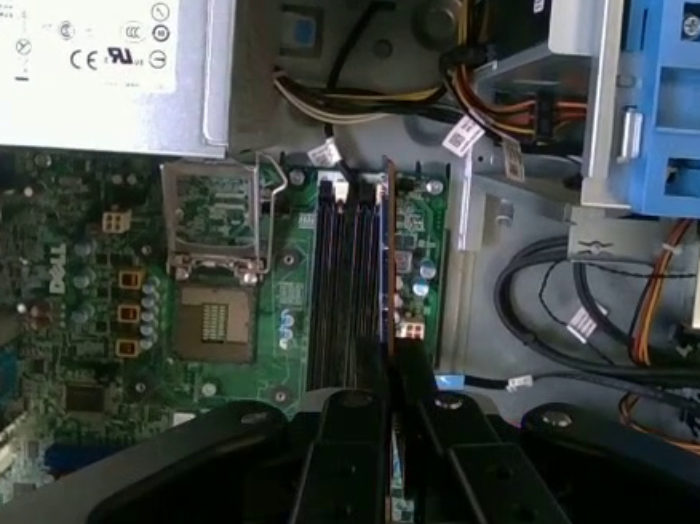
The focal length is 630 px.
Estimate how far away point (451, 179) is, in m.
0.338
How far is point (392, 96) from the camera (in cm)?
32.6
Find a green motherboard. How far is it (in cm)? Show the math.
Position in the image: (157, 289)
Endpoints: (20, 329), (309, 341)
Apparent size = √((309 − 20)² + (341 − 329)²) = 289 px
Actual size ≈ 15.3 cm
Distance from the camera = focal length × actual size ÷ apparent size = 630 × 15.3 ÷ 289 = 33.4 cm
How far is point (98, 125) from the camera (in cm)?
18.4
